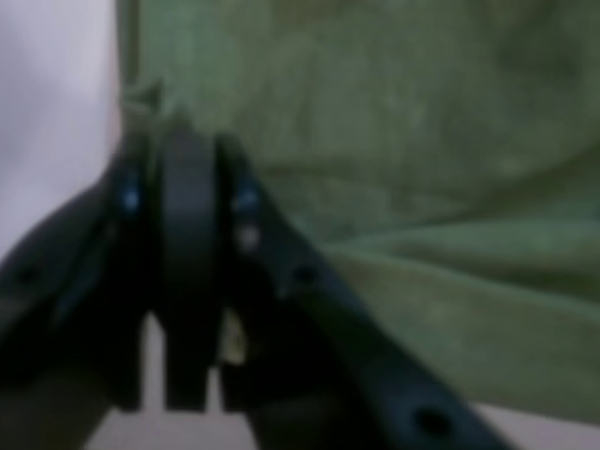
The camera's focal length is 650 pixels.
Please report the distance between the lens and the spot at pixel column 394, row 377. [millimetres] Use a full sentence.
The z-distance from the camera to the spot at pixel column 394, row 377 is 70 millimetres.

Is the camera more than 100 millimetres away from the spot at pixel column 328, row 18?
yes

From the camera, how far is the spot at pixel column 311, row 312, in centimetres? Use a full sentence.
Looking through the camera, the spot at pixel column 311, row 312 is about 7.8 centimetres away.

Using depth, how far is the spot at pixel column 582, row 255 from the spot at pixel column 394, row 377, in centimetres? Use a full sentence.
From the spot at pixel column 582, row 255 to the spot at pixel column 394, row 377 it is 13.2 centimetres.

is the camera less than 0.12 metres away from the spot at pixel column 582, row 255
no

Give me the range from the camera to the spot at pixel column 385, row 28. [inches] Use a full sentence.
The spot at pixel column 385, row 28 appears at a camera distance of 7.2 inches.

